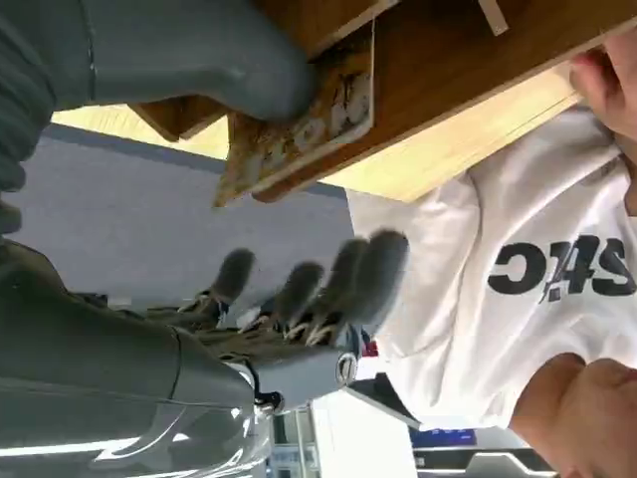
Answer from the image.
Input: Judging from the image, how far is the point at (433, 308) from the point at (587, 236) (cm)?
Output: ~22.7 cm
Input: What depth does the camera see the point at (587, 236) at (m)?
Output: About 0.526 m.
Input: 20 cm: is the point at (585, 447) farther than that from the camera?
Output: yes
